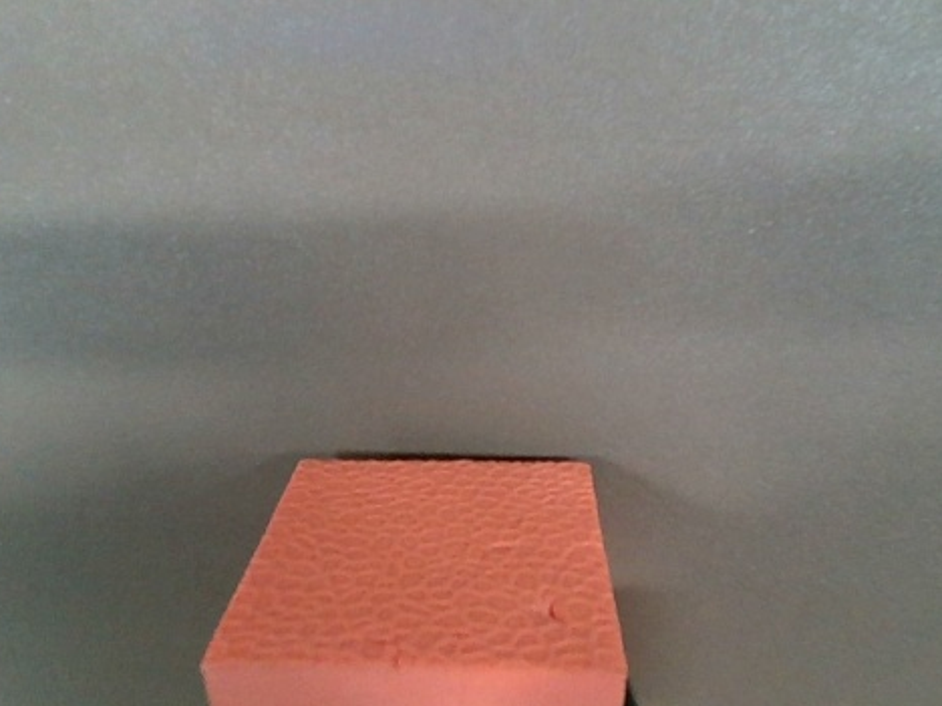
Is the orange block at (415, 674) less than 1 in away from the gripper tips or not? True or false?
false
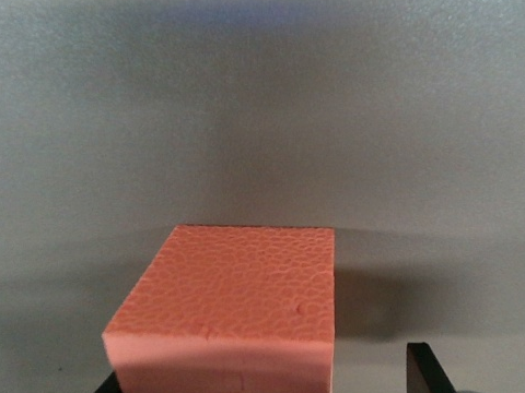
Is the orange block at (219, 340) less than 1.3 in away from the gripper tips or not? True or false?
false
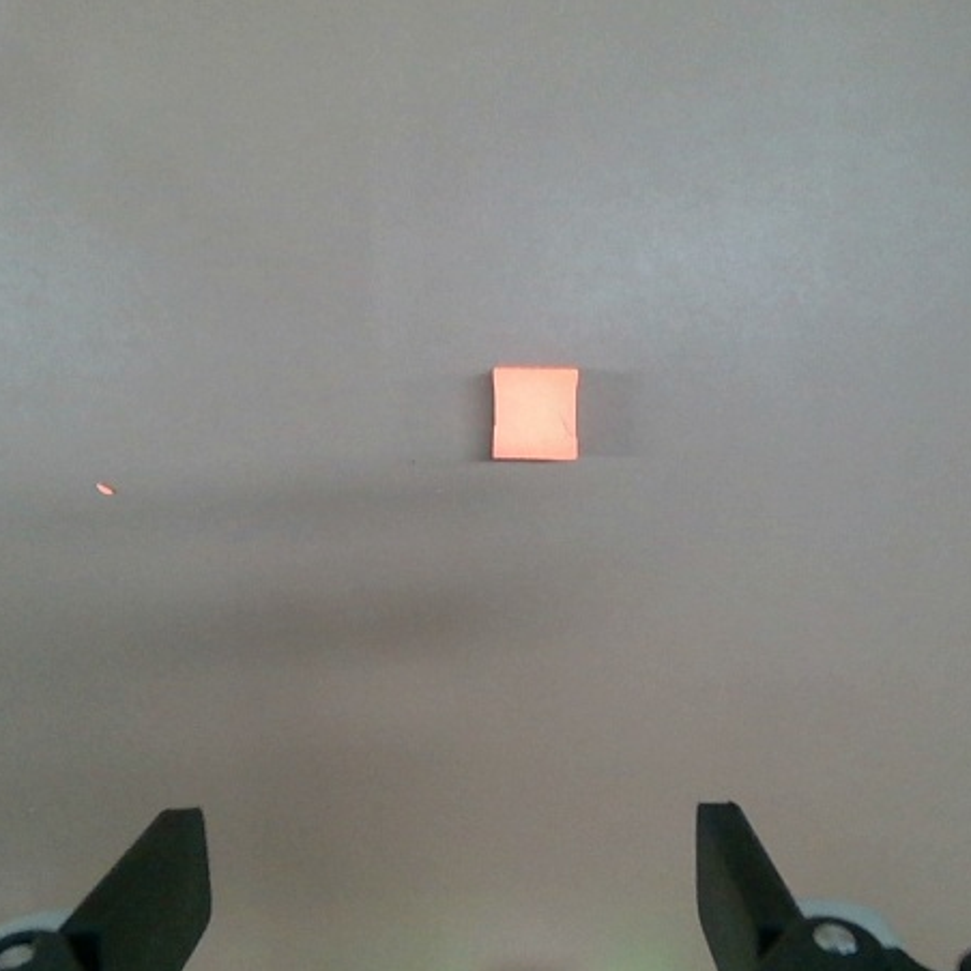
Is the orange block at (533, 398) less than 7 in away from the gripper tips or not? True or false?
false
